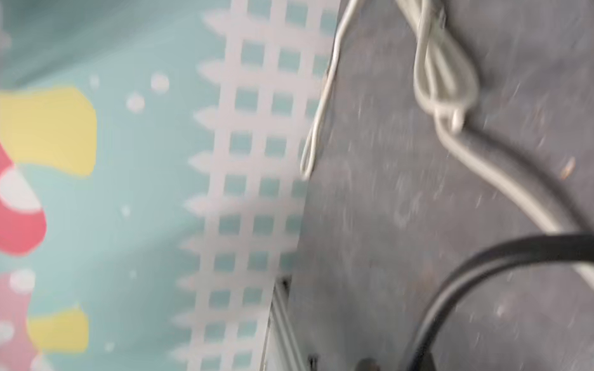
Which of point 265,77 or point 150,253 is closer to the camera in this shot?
point 265,77

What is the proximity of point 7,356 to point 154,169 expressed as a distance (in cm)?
30.3

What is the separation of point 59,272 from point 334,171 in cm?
39.1

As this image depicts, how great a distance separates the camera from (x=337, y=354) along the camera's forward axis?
0.471 metres

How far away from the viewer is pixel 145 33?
55.6 centimetres

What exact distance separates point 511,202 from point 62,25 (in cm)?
52.1

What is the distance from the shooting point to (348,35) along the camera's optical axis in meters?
0.486

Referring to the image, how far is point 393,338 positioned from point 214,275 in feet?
1.313

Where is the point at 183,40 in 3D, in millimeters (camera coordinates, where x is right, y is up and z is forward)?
(-136, 172, 567)

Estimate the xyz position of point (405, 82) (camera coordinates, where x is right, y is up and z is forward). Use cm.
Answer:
(9.5, 8.5, 35.7)

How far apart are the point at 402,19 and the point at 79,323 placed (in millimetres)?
590

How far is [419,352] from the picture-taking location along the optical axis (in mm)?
92

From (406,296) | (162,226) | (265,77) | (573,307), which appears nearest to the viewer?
(573,307)

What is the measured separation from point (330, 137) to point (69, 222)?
1.154 ft

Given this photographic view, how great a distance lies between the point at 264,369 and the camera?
0.756 m

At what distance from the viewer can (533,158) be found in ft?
0.709

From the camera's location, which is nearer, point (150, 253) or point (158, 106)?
point (158, 106)

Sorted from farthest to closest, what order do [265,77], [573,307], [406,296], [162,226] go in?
[162,226], [265,77], [406,296], [573,307]

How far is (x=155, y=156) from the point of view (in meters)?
0.616

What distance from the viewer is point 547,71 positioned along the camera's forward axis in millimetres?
207

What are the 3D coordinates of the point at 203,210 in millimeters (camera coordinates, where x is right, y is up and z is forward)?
(-126, -30, 659)

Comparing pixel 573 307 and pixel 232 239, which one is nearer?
pixel 573 307

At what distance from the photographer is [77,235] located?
63.4cm
